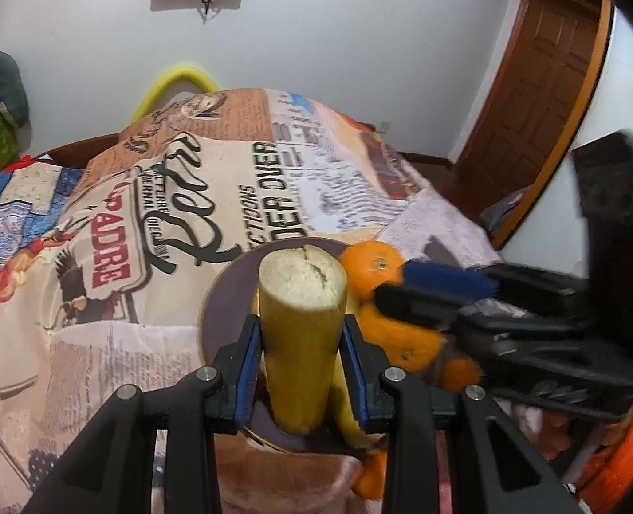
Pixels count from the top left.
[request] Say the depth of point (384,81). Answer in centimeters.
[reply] Approximately 138.6 cm.
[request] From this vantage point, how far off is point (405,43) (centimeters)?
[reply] Approximately 119.4 cm.
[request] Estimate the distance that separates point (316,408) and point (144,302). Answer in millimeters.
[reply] Approximately 148 mm.
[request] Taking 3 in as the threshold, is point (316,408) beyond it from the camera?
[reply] Yep.
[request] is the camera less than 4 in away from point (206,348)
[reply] Nope.
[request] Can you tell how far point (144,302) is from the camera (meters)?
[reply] Approximately 0.178 m.
